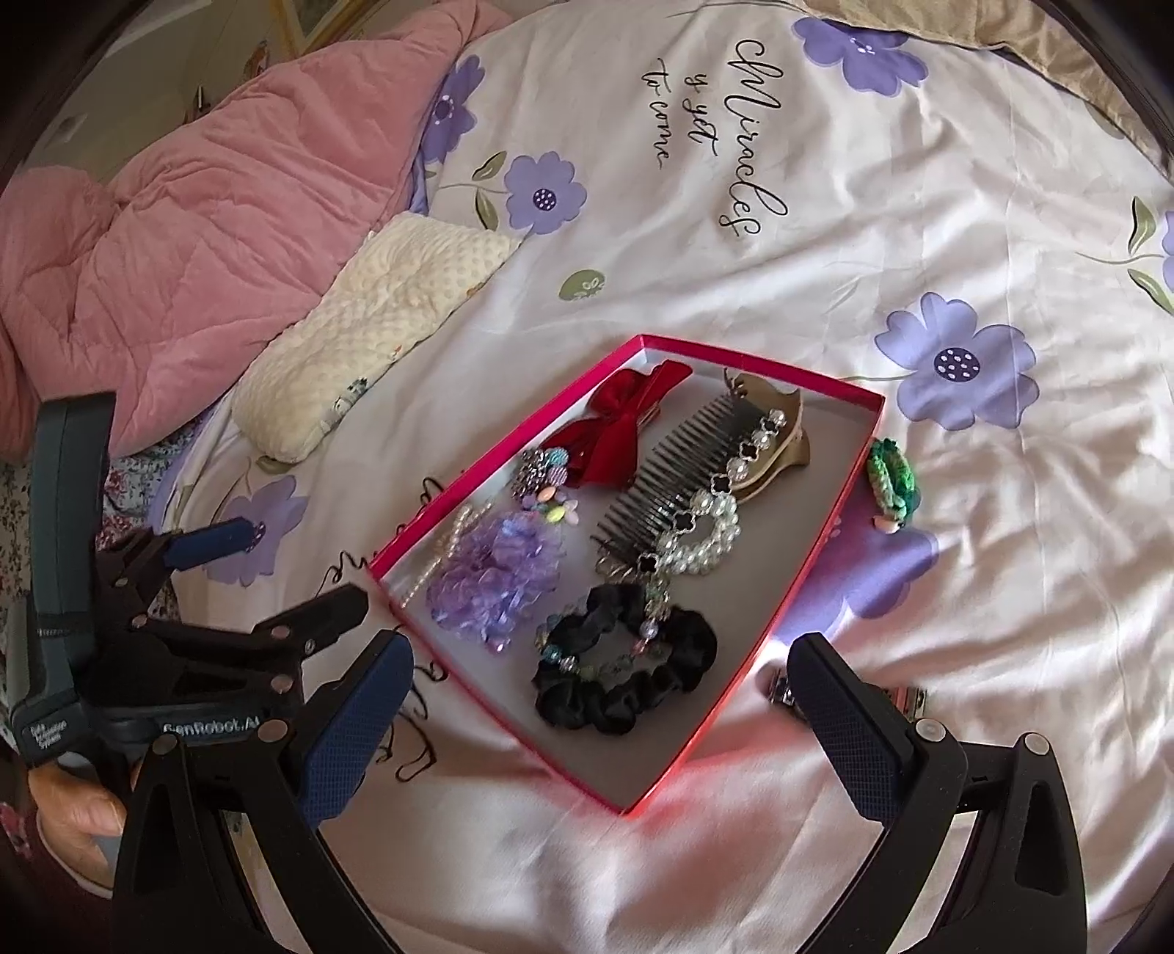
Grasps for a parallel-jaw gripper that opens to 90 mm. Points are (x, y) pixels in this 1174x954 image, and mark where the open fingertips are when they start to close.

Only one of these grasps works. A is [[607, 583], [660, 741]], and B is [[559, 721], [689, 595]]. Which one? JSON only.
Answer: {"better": "A", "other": "slips"}

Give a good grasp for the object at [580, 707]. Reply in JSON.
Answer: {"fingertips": [[615, 579], [629, 751]]}

